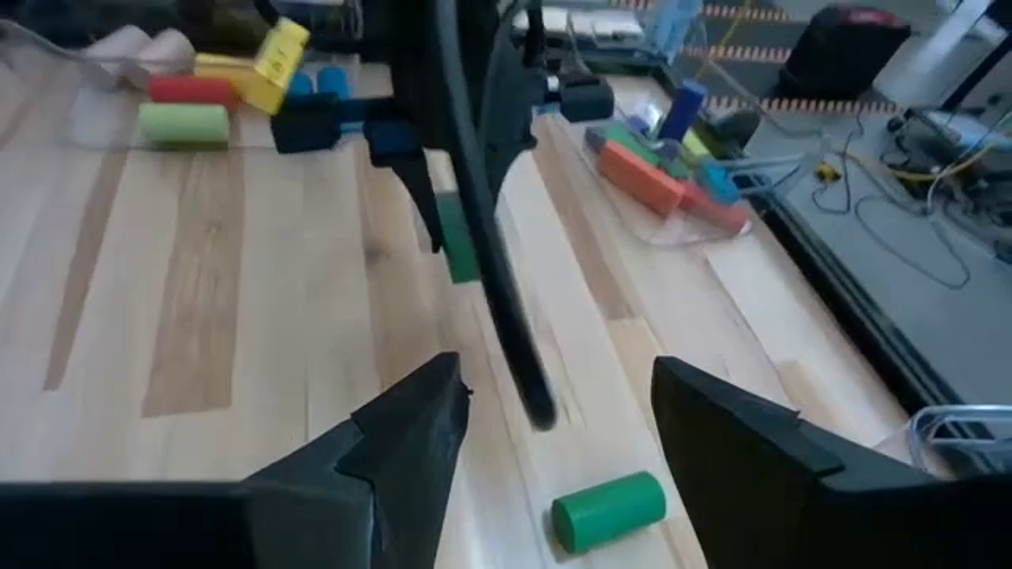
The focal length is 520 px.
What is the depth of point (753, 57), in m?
3.01
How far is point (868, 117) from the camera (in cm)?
289.0
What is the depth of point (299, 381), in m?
0.32
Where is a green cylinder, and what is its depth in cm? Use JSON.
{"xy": [612, 508], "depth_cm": 28.5}
